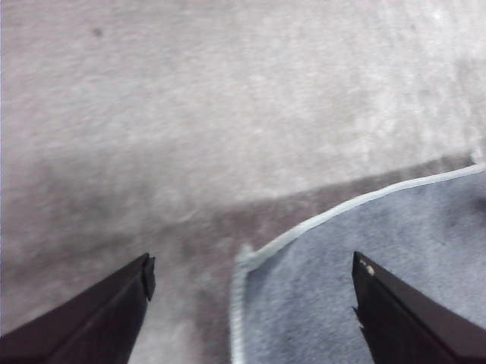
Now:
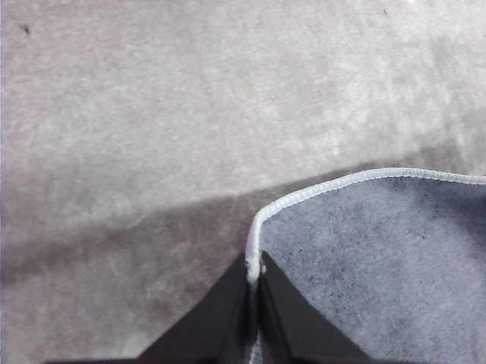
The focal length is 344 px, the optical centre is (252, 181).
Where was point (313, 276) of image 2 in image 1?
[342, 275]
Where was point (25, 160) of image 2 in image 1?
[94, 154]
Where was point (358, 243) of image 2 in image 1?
[383, 246]
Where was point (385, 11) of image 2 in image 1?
[413, 26]
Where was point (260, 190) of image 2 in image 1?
[296, 192]
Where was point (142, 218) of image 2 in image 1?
[193, 213]
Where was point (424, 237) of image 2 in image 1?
[443, 244]
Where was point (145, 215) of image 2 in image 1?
[195, 211]
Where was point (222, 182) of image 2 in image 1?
[263, 183]
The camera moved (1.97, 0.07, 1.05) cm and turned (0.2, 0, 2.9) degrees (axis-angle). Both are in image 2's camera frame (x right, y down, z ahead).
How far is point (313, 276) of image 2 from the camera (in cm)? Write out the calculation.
In image 1: (342, 275)
Lens distortion: small
With the camera's turn undone = (342, 275) rotated by (-0.2, 0, -2.9) degrees = (347, 272)
Parallax in x = 347 - 313 = 34 px
Pixels from centre = 347 - 252 = 95 px
Depth = (focal length · move right - pixels from centre · move ahead) / parallax = (344 · 1.97 - 95 · 1.05) / 34 = (677.68 - 99.75) / 34 = 577.93 / 34 = 17.0 cm
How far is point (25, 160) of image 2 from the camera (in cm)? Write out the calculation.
In image 1: (94, 154)
Lens distortion: small
With the camera's turn undone = (94, 154) rotated by (-0.2, 0, -2.9) degrees = (93, 163)
Parallax in x = 93 - 25 = 68 px
Pixels from centre = 93 - 252 = -159 px
Depth = (focal length · move right - pixels from centre · move ahead) / parallax = (344 · 1.97 - (-159) · 1.05) / 68 = (677.68 - (-166.95)) / 68 = 844.63 / 68 = 12.4 cm
